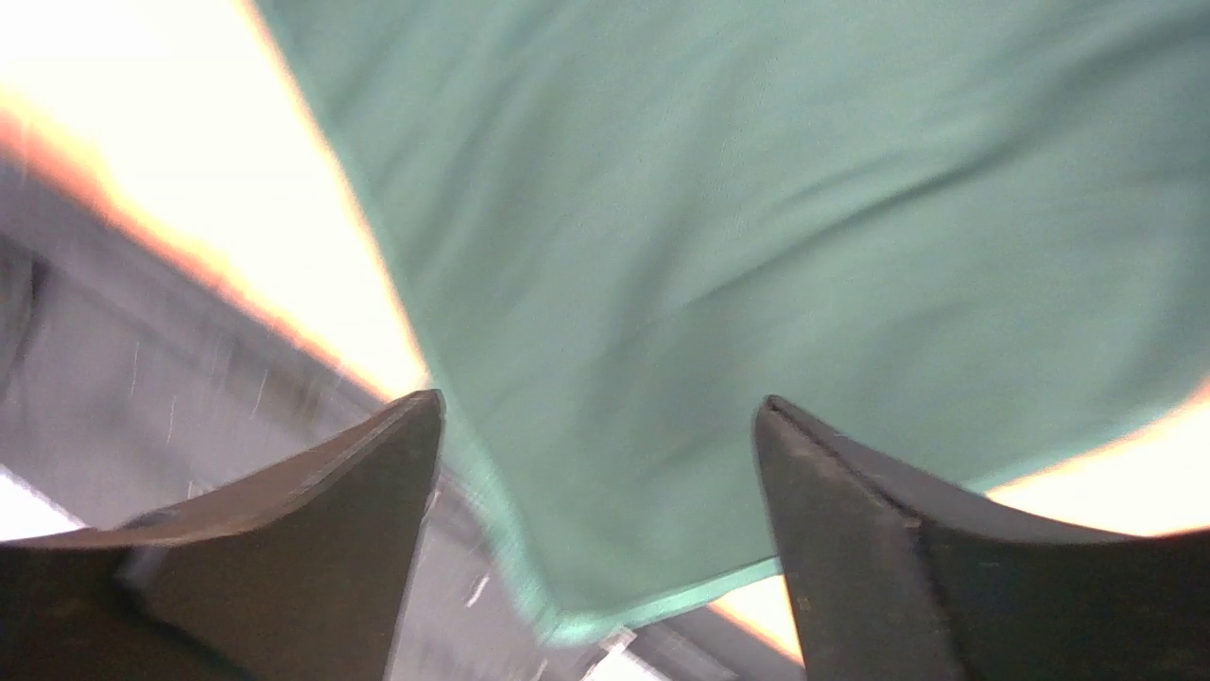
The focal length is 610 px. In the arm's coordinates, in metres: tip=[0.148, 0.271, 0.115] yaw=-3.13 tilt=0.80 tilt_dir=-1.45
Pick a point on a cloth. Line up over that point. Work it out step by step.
Cloth: pixel (846, 206)
Going straight down, the gripper lands at: (628, 356)
Offset right in the image ≈ 0.086 m
Offset up in the image ≈ 0.059 m
Image right, in the arm's axes = (cos(yaw), sin(yaw)) = (cos(-3.13), sin(-3.13)) = (-1.000, -0.012)
Image up, in the arm's axes = (-sin(yaw), cos(yaw)) = (0.012, -1.000)
Move = offset right × image right + offset up × image up = 0.086 × (-1.000, -0.012) + 0.059 × (0.012, -1.000) = (-0.085, -0.060) m
New position = tip + move = (0.148, 0.271) + (-0.085, -0.060) = (0.063, 0.211) m
Length of the move = √((-0.085)² + (-0.060)²) = 0.104 m
Already lined up (within 0.02 m)? 0.104 ≥ 0.02, so no
